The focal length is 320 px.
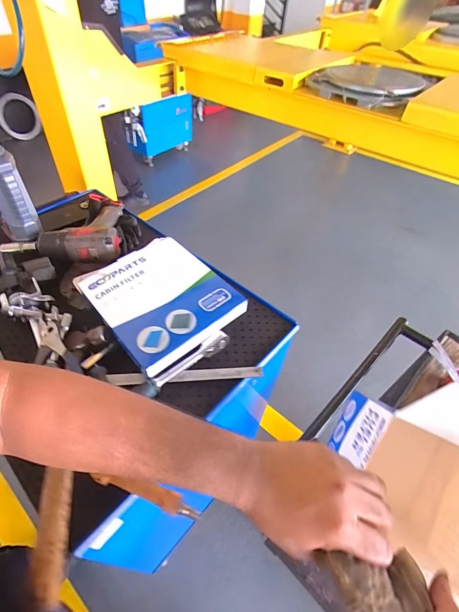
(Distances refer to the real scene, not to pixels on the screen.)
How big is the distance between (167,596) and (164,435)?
3.887 feet

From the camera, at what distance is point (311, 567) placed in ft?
3.588

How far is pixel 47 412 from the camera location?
265 millimetres

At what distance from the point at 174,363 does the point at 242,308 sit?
153mm

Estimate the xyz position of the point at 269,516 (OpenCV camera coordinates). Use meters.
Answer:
(0.032, 0.174, 0.271)

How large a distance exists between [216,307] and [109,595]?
1155 millimetres

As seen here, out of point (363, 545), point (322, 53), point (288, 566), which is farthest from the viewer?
point (322, 53)

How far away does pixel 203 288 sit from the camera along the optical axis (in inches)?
22.11

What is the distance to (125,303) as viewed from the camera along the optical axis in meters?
0.530

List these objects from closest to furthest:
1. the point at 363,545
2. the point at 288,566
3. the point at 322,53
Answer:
the point at 363,545, the point at 288,566, the point at 322,53

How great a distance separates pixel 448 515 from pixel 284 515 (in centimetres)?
22.5

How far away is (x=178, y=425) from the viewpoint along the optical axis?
29.7 cm

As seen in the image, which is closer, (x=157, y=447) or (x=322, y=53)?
(x=157, y=447)

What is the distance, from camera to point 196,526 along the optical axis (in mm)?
1206

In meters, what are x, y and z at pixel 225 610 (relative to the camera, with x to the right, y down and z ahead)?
(-0.019, 0.981, 1.053)

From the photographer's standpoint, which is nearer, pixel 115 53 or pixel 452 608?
pixel 452 608

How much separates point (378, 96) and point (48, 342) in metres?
1.185

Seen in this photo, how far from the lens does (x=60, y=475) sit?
36.2 centimetres

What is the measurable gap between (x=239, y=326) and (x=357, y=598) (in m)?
0.388

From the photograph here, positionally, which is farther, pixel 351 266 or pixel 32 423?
pixel 351 266

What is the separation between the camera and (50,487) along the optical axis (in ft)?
1.158

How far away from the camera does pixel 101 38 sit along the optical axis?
1.070 metres

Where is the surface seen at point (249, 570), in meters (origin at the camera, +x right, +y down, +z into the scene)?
(0.064, 0.906, 1.121)
